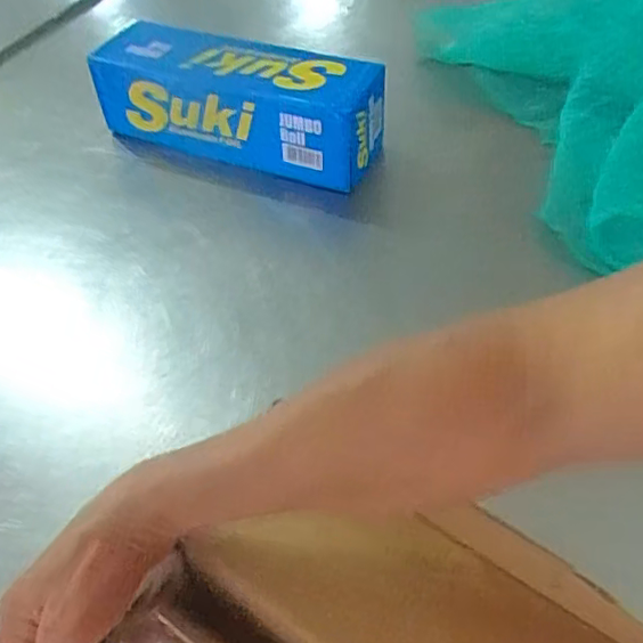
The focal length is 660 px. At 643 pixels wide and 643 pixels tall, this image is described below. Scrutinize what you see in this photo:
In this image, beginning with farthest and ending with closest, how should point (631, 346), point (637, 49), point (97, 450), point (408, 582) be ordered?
point (637, 49) → point (97, 450) → point (408, 582) → point (631, 346)

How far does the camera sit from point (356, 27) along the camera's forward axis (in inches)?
41.57

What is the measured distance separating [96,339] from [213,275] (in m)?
0.136

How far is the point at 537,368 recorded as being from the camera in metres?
0.279

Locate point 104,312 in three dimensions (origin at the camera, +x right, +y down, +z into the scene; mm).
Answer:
(-226, -9, 686)

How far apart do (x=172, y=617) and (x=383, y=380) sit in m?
0.218

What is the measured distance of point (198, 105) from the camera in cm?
76.1

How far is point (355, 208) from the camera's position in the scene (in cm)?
79.1

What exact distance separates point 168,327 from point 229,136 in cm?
25.3

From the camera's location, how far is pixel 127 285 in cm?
70.1

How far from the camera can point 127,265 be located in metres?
0.720

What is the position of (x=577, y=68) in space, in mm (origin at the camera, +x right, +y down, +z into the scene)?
(393, -388, 1012)

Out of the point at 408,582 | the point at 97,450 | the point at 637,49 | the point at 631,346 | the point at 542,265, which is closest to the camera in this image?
the point at 631,346

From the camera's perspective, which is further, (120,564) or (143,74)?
(143,74)

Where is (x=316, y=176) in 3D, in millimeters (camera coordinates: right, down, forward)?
(-6, -169, 768)

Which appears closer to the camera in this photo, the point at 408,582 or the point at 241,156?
the point at 408,582

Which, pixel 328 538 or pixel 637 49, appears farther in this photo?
pixel 637 49

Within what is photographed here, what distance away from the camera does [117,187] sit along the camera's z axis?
78.7 cm

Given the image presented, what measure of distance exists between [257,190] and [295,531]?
48.4 centimetres

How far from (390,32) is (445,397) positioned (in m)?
0.767

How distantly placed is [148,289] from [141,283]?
12 millimetres

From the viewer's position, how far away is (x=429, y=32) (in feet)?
2.908

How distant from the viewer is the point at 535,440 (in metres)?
0.298
